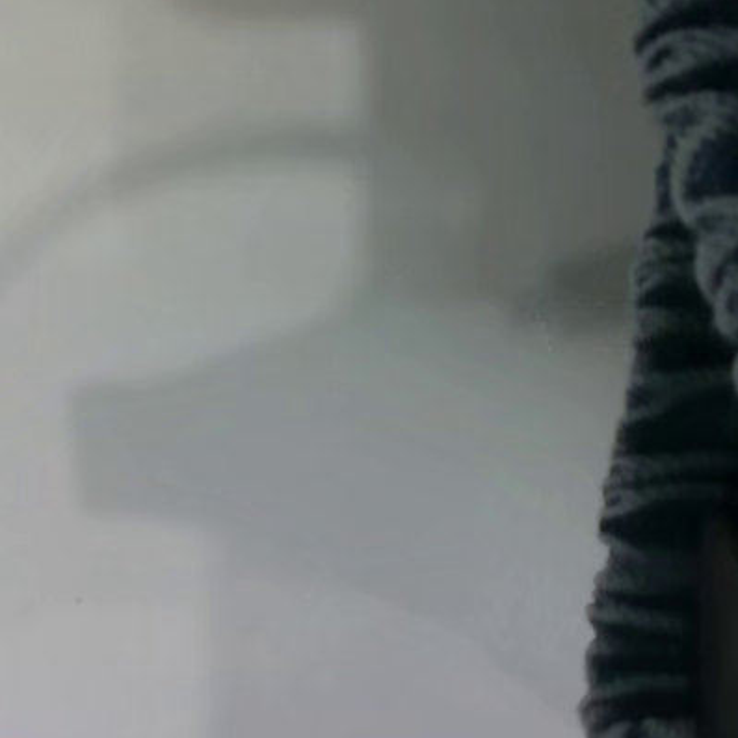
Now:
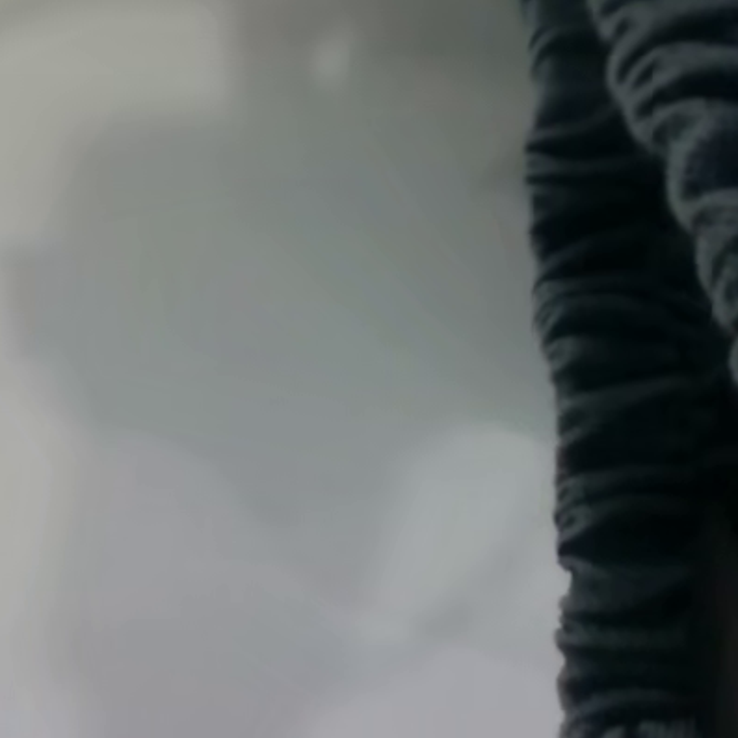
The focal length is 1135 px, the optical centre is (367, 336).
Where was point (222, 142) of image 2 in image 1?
[368, 95]
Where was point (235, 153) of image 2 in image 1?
[383, 106]
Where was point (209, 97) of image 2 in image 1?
[350, 45]
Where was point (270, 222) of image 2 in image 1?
[428, 181]
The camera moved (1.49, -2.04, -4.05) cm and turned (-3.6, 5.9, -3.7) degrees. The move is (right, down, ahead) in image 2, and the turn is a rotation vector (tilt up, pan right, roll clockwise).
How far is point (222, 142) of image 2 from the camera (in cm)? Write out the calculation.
Same point in image 1: (368, 95)
Lens distortion: small
With the camera's turn undone = (368, 95) rotated by (3.6, -5.9, 3.7) degrees = (268, 15)
Disparity in y = 15 − 142 = -127 px
Pixels from centre = 15 − 336 = -321 px
Depth = (focal length × move down − pixels from centre × move ahead) ÷ disparity = (1135 × (-2.04) − (-321) × (-4.05)) ÷ (-127) = (-2315.4 − 1300.05) ÷ (-127) = -3615.45 ÷ (-127) = 28.5 cm
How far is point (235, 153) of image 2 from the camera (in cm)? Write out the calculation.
Same point in image 1: (383, 106)
Lens distortion: small
With the camera's turn undone = (383, 106) rotated by (3.6, -5.9, 3.7) degrees = (283, 28)
Disparity in y = 28 − 153 = -125 px
Pixels from centre = 28 − 336 = -308 px
Depth = (focal length × move down − pixels from centre × move ahead) ÷ disparity = (1135 × (-2.04) − (-308) × (-4.05)) ÷ (-125) = (-2315.4 − 1247.4) ÷ (-125) = -3562.8 ÷ (-125) = 28.5 cm
